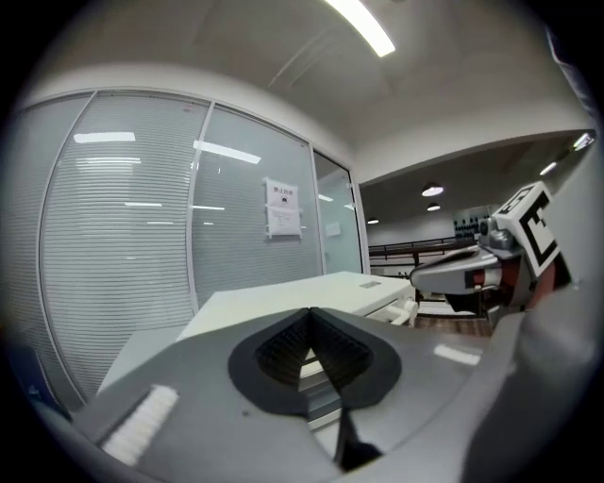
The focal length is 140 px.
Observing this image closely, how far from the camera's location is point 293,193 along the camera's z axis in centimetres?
120.8

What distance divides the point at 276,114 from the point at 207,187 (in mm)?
1106

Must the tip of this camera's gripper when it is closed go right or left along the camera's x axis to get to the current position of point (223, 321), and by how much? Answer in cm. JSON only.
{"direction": "left", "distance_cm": 12.2}

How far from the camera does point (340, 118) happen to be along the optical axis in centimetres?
209.7

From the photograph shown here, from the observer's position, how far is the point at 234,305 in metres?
0.234

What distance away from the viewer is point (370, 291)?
242mm

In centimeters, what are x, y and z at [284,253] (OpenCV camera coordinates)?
(-14.9, 11.0, 109.5)

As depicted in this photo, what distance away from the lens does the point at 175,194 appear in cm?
62.8

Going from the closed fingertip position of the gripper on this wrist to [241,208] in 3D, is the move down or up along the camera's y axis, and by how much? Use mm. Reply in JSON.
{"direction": "up", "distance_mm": 266}

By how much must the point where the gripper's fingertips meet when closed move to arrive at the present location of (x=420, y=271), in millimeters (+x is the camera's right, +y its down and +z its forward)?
(131, -15, 28)

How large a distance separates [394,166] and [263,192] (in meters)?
1.912

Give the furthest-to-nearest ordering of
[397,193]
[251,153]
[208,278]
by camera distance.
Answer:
1. [397,193]
2. [251,153]
3. [208,278]

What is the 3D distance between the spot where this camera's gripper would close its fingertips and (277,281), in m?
0.978

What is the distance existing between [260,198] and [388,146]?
213.2 cm

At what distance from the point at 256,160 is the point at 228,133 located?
0.312 m

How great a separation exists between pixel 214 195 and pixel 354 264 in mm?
1870

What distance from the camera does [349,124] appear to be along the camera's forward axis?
222.4 cm

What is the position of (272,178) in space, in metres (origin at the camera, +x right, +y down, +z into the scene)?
(-0.256, -0.496, 1.090)

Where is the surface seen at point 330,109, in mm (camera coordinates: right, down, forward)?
(464, -2219, 1898)

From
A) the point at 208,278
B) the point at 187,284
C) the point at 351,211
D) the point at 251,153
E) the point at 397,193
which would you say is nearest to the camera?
the point at 187,284

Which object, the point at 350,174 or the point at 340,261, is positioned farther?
the point at 350,174

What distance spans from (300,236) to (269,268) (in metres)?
0.393

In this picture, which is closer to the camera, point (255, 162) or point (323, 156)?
point (255, 162)

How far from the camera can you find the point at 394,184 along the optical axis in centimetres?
432.2

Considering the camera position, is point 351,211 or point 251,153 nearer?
point 251,153

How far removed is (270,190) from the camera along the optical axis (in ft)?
3.492

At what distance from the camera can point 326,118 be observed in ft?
5.932
